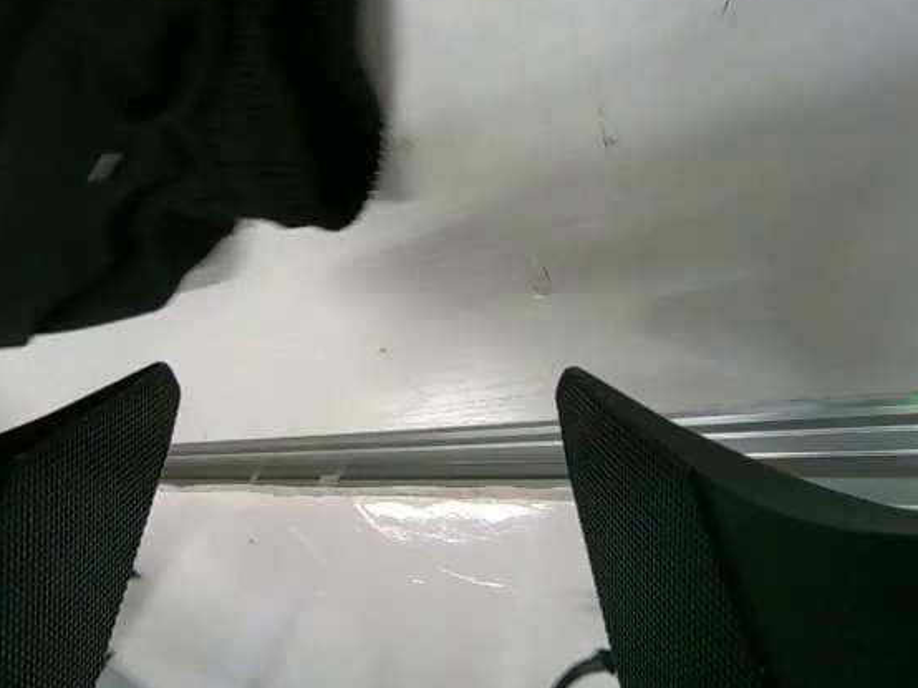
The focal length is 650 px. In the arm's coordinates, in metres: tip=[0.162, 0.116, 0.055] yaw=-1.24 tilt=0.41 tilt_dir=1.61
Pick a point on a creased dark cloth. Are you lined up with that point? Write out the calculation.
Creased dark cloth: pixel (106, 78)
Where the gripper would land: (437, 252)
Offset right in the picture ~ -0.088 m
Offset up in the picture ~ 0.041 m
Picture right, in the arm's axes = (cos(yaw), sin(yaw)) = (cos(-1.24), sin(-1.24)) = (0.325, -0.946)
Picture up, in the arm's axes = (-sin(yaw), cos(yaw)) = (0.946, 0.325)
Move = offset right * picture right + offset up * picture up = -0.088 * (0.325, -0.946) + 0.041 * (0.946, 0.325) = (0.010, 0.097) m
New position = tip + move = (0.162, 0.116) + (0.010, 0.097) = (0.172, 0.213) m
Length of the move = sqrt(0.010**2 + 0.097**2) = 0.098 m
Lined up (within 0.02 m)? 0.098 >= 0.02, so no
